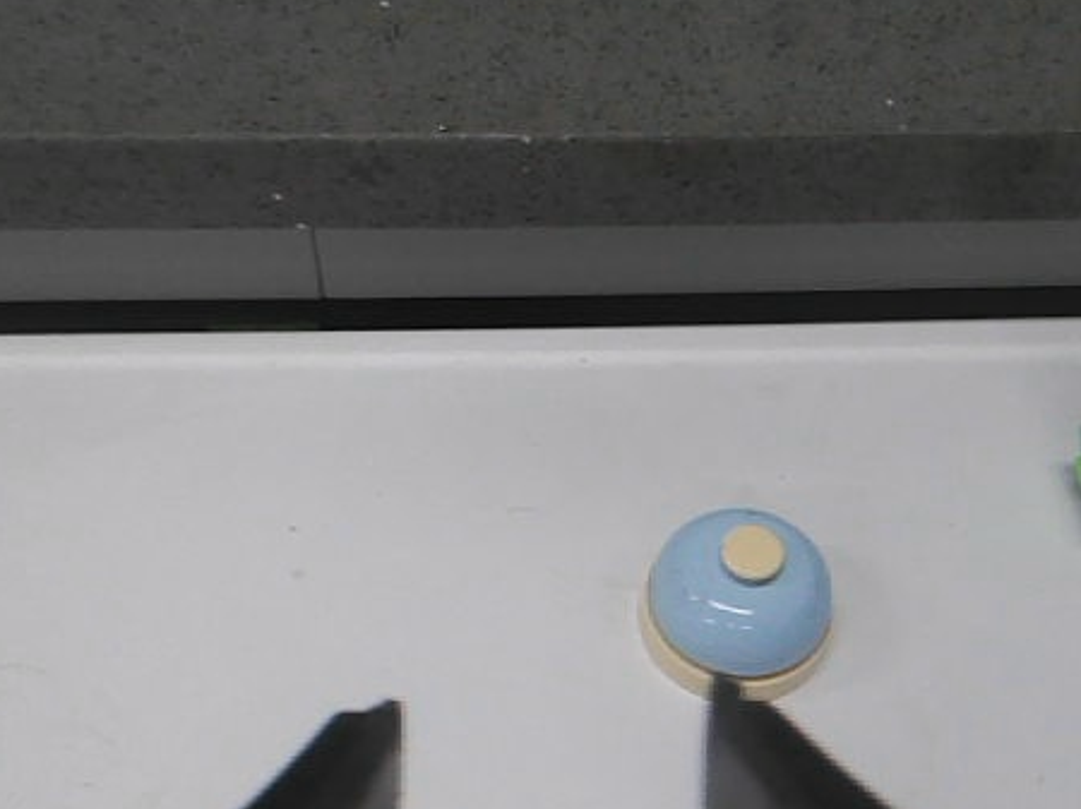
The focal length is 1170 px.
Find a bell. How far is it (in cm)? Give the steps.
Location: (741, 603)
Endpoints: (641, 592), (832, 613)
Size in pixels = √((832 − 641)² + (613 − 592)²) = 192 px
Real size ≈ 6.1 cm
Distance from the camera = focal length × real size / size in pixels = 1170 × 6.1 / 192 = 37.2 cm
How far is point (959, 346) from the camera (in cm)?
47.8
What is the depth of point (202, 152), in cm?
39.9
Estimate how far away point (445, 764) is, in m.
0.37
